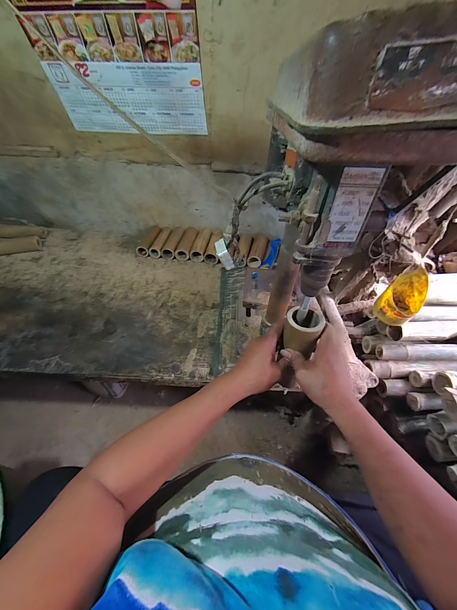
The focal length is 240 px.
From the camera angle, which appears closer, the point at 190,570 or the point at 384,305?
the point at 190,570

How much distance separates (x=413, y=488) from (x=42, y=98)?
1.33 meters

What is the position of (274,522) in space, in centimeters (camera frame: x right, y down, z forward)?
(5.5, 26.0, 29.2)

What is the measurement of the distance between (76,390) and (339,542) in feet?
3.94

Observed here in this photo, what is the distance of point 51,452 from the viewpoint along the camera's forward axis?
3.230 ft

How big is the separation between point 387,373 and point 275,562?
65.4 centimetres

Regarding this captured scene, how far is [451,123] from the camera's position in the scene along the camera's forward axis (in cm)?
17.3

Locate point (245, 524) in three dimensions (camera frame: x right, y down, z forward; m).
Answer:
(0.021, 0.262, 0.291)

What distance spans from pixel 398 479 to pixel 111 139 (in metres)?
1.20

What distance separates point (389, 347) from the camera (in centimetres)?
73.1

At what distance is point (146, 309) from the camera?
0.79 metres

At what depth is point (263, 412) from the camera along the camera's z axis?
3.585 feet

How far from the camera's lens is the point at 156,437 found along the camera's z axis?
339 mm

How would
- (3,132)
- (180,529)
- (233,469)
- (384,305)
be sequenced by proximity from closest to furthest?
(180,529)
(233,469)
(384,305)
(3,132)

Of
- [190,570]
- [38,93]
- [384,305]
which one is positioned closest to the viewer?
[190,570]

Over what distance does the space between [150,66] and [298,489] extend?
3.373 feet

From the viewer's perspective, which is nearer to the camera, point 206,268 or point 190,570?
point 190,570

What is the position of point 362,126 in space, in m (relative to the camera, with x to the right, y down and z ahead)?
(0.098, -0.130, 0.178)

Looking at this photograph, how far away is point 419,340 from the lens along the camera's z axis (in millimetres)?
703

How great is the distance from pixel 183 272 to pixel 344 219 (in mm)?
722

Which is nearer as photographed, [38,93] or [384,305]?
[384,305]

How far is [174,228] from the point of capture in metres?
1.08

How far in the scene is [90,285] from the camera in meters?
0.85
